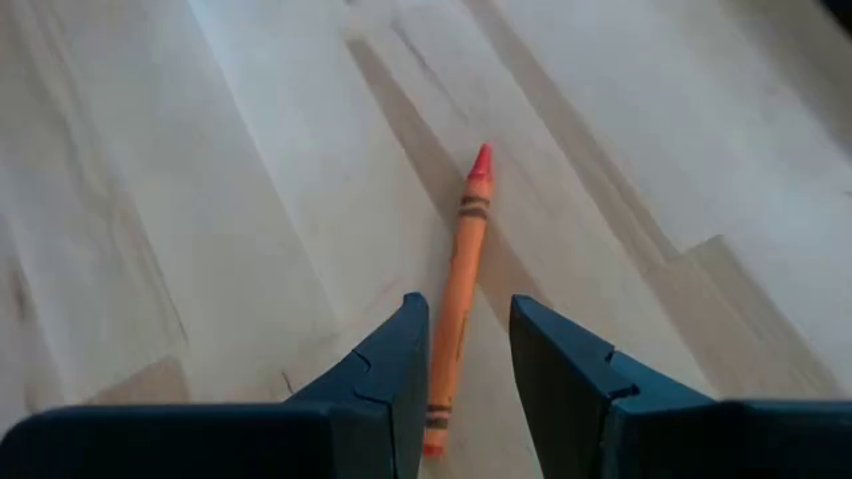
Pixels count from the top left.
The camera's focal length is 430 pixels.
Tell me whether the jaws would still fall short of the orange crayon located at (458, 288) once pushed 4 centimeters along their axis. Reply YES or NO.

NO

